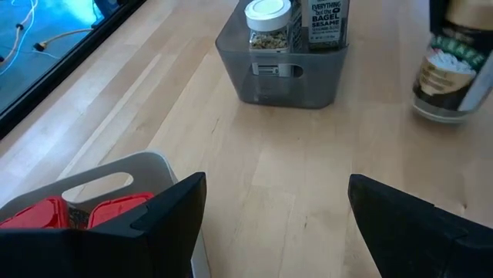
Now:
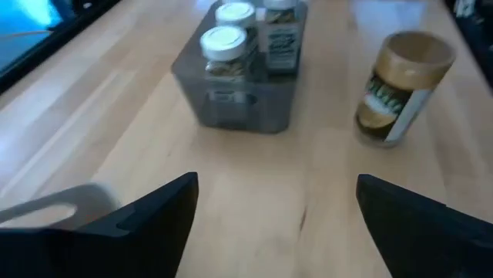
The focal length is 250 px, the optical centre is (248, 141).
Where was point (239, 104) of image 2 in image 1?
[283, 78]
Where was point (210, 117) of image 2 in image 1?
[252, 94]
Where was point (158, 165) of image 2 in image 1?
[202, 143]
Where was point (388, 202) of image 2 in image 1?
on the gripper
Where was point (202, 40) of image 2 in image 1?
[245, 11]
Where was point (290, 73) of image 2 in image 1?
[334, 47]
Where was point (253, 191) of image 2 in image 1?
[299, 167]
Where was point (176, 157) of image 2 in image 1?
[219, 135]
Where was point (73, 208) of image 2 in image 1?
[130, 178]
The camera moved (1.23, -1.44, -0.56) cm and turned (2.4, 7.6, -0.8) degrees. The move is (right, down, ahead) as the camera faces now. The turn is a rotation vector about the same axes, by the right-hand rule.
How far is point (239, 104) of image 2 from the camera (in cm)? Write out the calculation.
In image 1: (283, 78)
Lens distortion: small
Corrected for the turn = (283, 78) rotated by (-2.4, -7.6, 0.8) degrees = (250, 90)
Shift in y = 90 − 104 = -14 px
Pixels from centre = 90 − 141 = -51 px
Depth = (focal length × move down − pixels from centre × move ahead) ÷ shift = (250 × (-1.44) − (-51) × (-0.56)) ÷ (-14) = (-360 − 28.56) ÷ (-14) = -388.56 ÷ (-14) = 27.8 cm
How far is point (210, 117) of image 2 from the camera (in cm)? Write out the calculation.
In image 1: (252, 94)
Lens distortion: small
Corrected for the turn = (252, 94) rotated by (-2.4, -7.6, 0.8) degrees = (219, 104)
Shift in y = 104 − 117 = -13 px
Pixels from centre = 104 − 141 = -37 px
Depth = (focal length × move down − pixels from centre × move ahead) ÷ shift = (250 × (-1.44) − (-37) × (-0.56)) ÷ (-13) = (-360 − 20.72) ÷ (-13) = -380.72 ÷ (-13) = 29.3 cm
